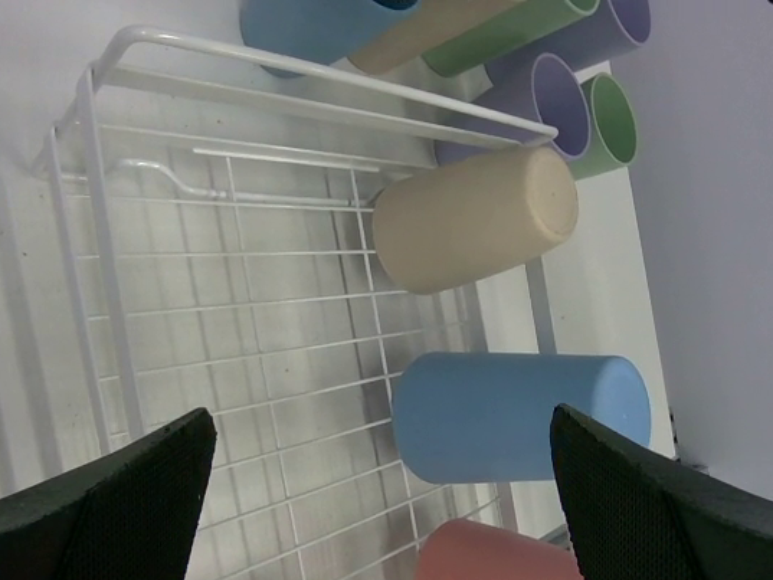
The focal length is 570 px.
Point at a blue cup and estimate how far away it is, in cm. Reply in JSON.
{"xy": [472, 410], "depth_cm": 31.3}
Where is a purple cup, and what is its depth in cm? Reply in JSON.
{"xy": [556, 107], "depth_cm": 44.3}
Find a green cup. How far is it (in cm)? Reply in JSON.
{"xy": [600, 89], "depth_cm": 48.0}
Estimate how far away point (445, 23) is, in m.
0.362
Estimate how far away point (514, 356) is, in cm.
32.1
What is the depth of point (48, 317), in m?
0.270
